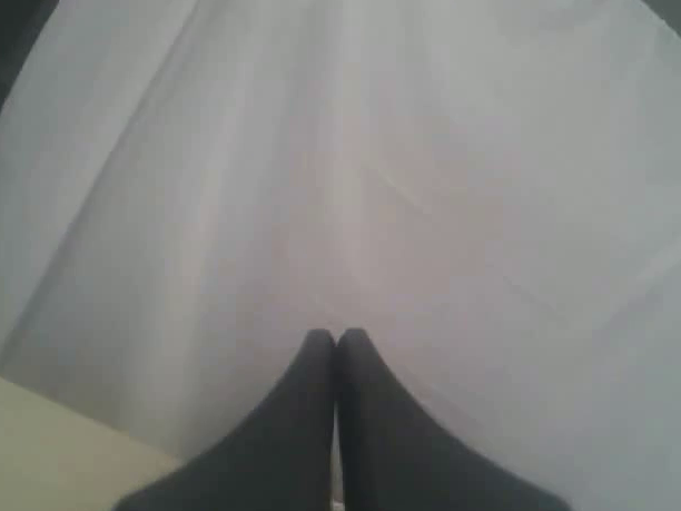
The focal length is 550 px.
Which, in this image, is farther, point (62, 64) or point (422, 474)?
point (62, 64)

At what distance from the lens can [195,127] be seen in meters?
0.719

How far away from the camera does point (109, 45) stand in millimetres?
660

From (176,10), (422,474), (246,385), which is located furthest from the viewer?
(246,385)

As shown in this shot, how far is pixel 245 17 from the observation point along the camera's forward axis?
0.686 metres

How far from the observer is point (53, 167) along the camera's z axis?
2.297ft

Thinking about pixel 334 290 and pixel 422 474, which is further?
pixel 334 290

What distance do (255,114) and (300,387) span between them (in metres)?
0.671

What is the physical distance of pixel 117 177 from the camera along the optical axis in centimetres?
72.9

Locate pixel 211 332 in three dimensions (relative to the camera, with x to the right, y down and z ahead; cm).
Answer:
(-17.6, 10.5, 75.9)

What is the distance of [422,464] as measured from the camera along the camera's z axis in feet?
0.222

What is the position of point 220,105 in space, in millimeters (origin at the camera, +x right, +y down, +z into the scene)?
(-157, -197, 714)

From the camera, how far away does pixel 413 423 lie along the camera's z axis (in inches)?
3.14

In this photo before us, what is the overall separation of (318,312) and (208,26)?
395 mm

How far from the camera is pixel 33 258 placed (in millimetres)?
780

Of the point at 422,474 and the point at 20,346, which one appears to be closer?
the point at 422,474

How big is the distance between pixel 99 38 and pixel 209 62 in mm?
130

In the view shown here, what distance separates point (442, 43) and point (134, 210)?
459 millimetres

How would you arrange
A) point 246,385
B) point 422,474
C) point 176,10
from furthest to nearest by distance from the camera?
point 246,385, point 176,10, point 422,474

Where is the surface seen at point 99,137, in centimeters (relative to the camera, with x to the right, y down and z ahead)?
(-30.5, -14.9, 69.3)

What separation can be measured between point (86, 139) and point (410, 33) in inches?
16.88

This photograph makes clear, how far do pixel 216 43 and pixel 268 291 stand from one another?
0.329 m

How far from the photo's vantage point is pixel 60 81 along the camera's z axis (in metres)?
0.665
